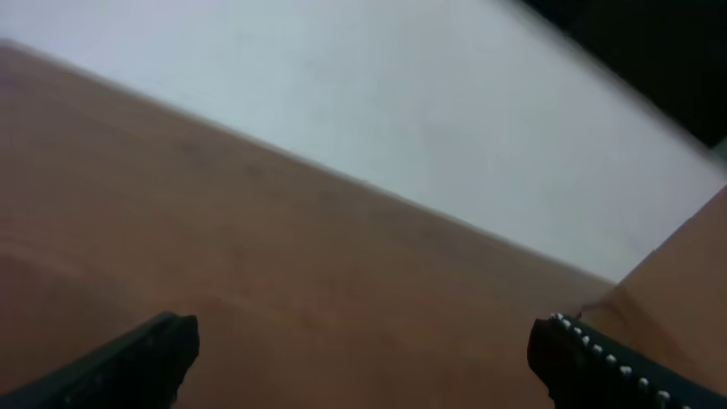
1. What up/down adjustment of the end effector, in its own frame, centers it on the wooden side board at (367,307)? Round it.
down: 20 cm
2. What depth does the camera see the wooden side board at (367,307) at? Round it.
40 cm
